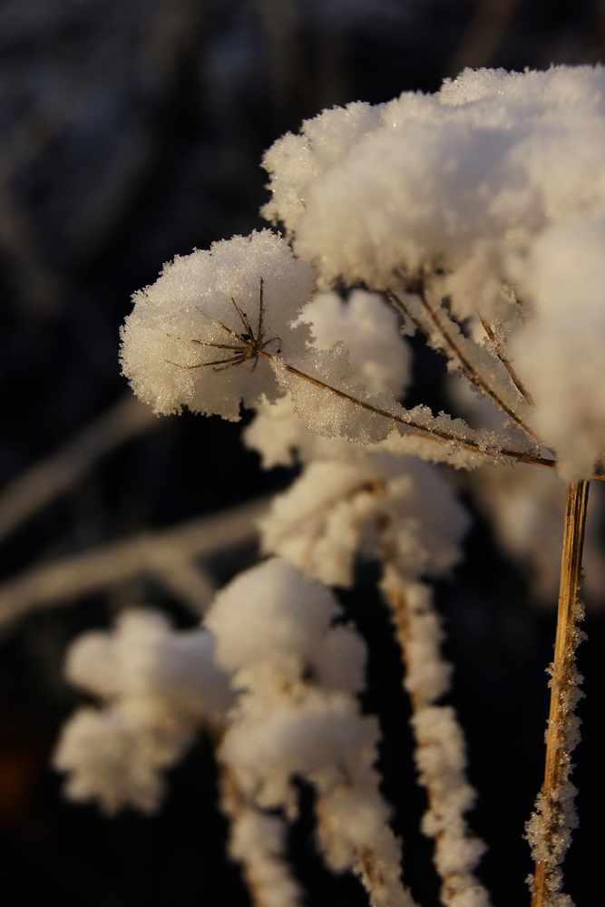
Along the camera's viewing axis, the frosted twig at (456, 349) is 10.2 cm out.
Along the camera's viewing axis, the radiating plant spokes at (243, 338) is 10.7 cm out.
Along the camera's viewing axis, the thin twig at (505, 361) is 10.8 cm out.
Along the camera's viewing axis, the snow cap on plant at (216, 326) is 10.6 cm out.
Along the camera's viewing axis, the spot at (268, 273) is 10.7 cm out.
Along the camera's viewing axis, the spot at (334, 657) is 15.1 cm out.
